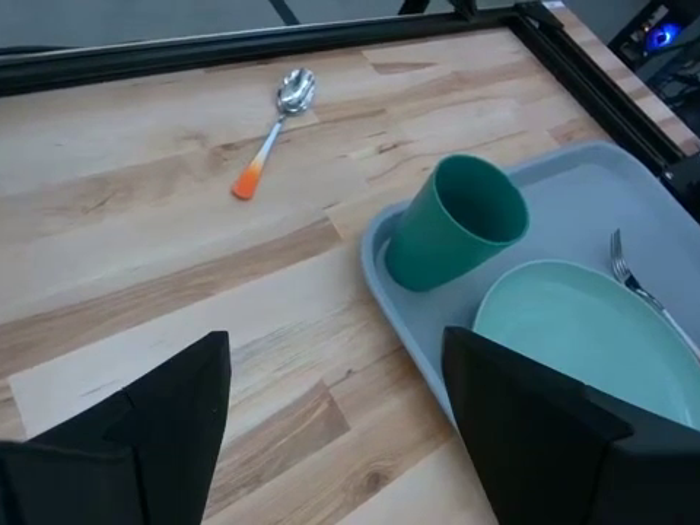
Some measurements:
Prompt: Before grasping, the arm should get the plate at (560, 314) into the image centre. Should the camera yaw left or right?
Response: Right

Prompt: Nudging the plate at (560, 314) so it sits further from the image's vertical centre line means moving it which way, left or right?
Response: Right

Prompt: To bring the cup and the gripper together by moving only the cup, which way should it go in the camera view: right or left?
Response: Left

